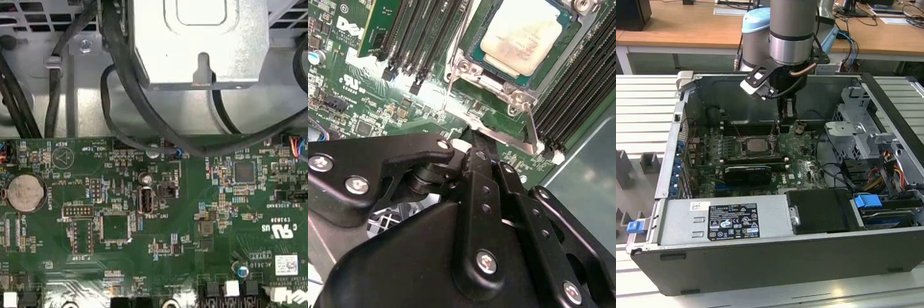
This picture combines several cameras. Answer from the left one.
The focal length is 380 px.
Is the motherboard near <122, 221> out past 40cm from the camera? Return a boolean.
False

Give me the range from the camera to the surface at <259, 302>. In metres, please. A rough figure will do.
About 0.21m

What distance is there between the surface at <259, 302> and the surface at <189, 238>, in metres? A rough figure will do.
About 0.05m

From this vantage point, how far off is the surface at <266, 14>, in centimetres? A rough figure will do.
About 14cm

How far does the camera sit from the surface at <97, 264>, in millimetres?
About 207mm

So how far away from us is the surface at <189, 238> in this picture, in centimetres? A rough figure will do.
About 21cm

